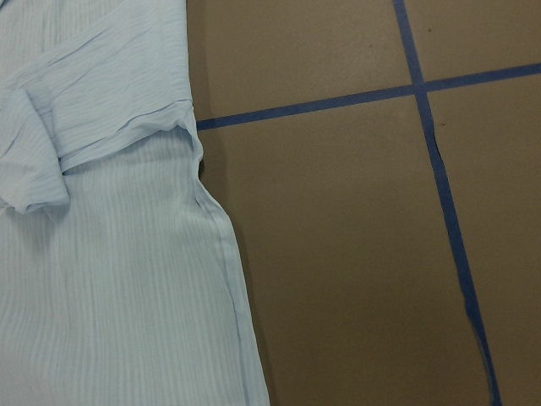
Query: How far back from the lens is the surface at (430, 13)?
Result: Depth: 36.2 centimeters.
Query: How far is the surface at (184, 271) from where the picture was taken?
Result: That's 32.5 centimeters.
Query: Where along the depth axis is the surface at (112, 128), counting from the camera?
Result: 37.1 centimeters.
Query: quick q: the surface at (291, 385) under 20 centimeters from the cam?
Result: no
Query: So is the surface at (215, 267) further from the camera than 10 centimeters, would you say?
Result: yes
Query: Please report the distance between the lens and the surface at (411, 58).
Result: It's 35.2 centimeters away.
